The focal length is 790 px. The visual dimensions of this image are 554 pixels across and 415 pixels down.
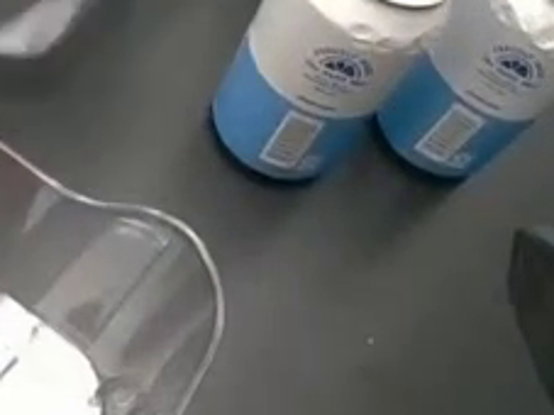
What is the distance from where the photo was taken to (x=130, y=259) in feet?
1.07

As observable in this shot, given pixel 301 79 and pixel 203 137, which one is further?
pixel 203 137

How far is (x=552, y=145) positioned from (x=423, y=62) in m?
0.12

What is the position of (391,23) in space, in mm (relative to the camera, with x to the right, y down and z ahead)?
(41, -66, 286)

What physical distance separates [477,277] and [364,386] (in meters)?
0.09

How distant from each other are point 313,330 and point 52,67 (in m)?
0.17

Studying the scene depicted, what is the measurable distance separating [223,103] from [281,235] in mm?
65

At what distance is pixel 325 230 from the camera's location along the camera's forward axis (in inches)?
14.50

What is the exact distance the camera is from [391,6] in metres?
0.28

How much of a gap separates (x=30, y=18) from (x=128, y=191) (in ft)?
0.33

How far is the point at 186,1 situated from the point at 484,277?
0.20 meters

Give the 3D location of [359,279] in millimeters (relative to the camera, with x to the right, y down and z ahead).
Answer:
(35, 31, 363)

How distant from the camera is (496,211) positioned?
411 mm

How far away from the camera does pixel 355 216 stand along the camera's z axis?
14.91 inches

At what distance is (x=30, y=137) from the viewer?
0.33 metres

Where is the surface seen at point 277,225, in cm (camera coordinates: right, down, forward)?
(-0.1, 0.8, 36.0)

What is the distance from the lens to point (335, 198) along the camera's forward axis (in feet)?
1.24

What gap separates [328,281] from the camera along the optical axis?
356 millimetres

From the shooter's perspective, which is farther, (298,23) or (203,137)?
(203,137)

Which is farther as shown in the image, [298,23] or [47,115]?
[47,115]

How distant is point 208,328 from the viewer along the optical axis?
32.2cm
